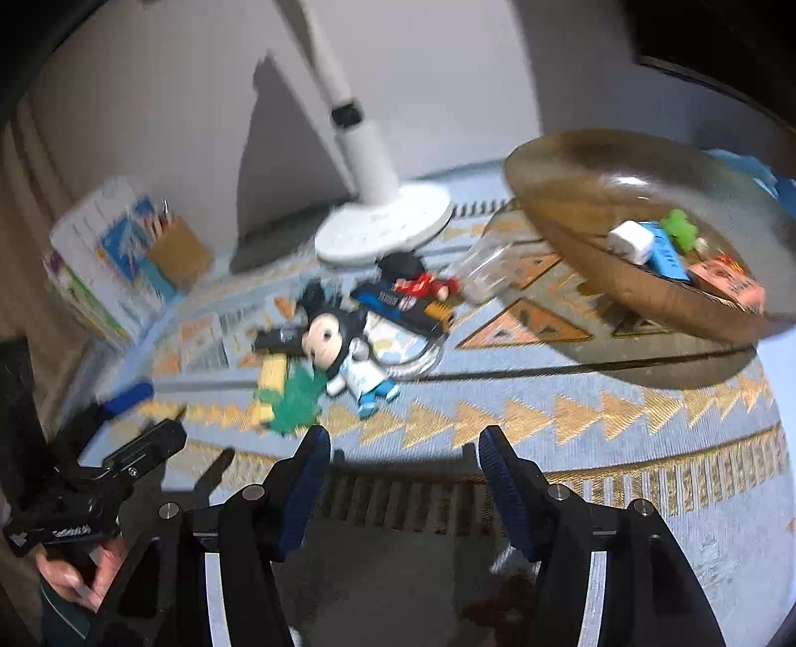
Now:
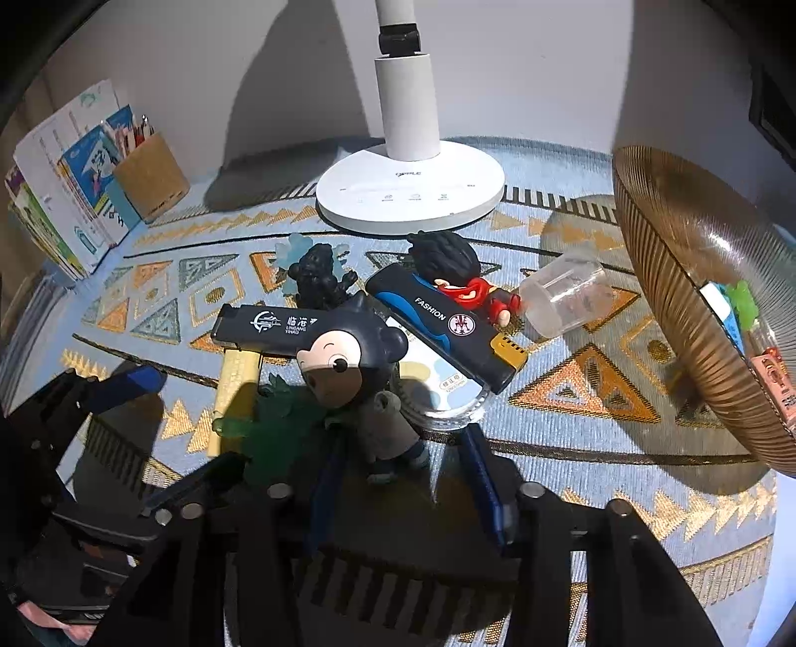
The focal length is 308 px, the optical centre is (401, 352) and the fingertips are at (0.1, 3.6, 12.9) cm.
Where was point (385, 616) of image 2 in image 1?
[375, 516]
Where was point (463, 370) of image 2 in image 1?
[412, 330]
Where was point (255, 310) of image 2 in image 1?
[280, 329]
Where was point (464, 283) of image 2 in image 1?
[415, 280]
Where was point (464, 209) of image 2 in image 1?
[419, 231]
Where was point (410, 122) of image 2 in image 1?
[371, 178]
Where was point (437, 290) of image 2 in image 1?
[396, 289]
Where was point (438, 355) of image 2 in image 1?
[397, 329]
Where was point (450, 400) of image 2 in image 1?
[407, 355]
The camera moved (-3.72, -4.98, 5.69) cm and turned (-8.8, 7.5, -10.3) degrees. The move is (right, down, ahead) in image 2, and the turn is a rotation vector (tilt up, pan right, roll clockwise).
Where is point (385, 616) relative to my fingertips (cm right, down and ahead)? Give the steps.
Same point in image 1: (375, 516)
Lens distortion: too large to triangulate
Estimated depth: about 8.9 cm
Right of the camera: about -0.6 cm
Down from the camera: about 10.5 cm
Offset = (right, down, depth) - fingertips = (-0.6, 10.5, 8.9) - (0.1, 3.6, 12.9) = (-0.7, 6.9, -4.0) cm
Would closing now pinch that exact spot? no
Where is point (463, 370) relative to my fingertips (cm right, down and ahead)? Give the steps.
Same point in image 1: (412, 330)
Lens distortion: small
Without the rotation = (412, 330) rotated by (8.8, -7.5, 10.3) degrees = (380, 280)
Shift in y = 280 - 370 = -90 px
Pixels from centre = 280 - 352 = -72 px
Depth = (focal length * move down - pixels from centre * move ahead) / shift = (308 * (-4.98) - (-72) * 5.69) / (-90) = (-1533.84 - (-409.68)) / (-90) = -1124.16 / (-90) = 12.5 cm
Right of the camera = (x - centre x) * depth / focal length = (463 - 401) * 12.5 / 308 = 2.5 cm
Down from the camera = (y - centre y) * depth / focal length = (370 - 352) * 12.5 / 308 = 0.7 cm
Offset = (right, down, depth) - fingertips = (2.5, 0.7, 12.5) - (0.1, 3.6, 12.9) = (2.4, -2.9, -0.4) cm
Would closing now pinch that exact spot? no
